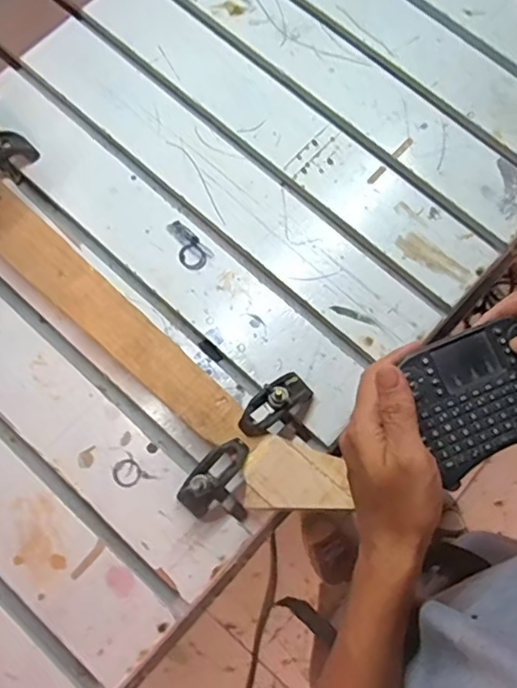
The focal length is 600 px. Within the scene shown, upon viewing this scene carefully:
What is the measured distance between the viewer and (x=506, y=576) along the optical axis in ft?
1.41

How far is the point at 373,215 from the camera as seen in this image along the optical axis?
0.69 metres

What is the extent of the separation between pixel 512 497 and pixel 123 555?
104.5 centimetres

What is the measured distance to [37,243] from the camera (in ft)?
2.15

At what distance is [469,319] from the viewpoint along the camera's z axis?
147.0 cm

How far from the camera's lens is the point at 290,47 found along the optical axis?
755 millimetres

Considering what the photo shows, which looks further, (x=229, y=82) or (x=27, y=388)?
(x=229, y=82)

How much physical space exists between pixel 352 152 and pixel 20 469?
1.671 ft

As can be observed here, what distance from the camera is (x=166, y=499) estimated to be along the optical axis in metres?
0.60

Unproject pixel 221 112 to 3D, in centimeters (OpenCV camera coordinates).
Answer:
(-4.4, -27.9, 73.0)

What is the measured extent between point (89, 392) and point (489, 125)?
0.56 meters

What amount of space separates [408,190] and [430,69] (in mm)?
166

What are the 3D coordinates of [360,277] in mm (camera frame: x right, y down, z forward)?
(114, -73, 664)

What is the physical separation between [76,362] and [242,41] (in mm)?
449

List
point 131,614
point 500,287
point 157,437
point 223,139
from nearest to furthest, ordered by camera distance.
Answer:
1. point 131,614
2. point 157,437
3. point 223,139
4. point 500,287

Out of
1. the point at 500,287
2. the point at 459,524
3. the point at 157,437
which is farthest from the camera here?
the point at 500,287

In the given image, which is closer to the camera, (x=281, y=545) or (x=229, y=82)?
(x=229, y=82)

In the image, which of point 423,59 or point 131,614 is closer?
point 131,614

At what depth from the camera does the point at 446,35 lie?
2.455 feet

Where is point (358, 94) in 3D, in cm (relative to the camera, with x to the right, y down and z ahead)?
(12.2, -30.2, 72.8)

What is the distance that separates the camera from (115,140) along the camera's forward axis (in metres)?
0.72

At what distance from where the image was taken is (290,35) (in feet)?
2.49

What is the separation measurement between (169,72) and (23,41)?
0.19 meters
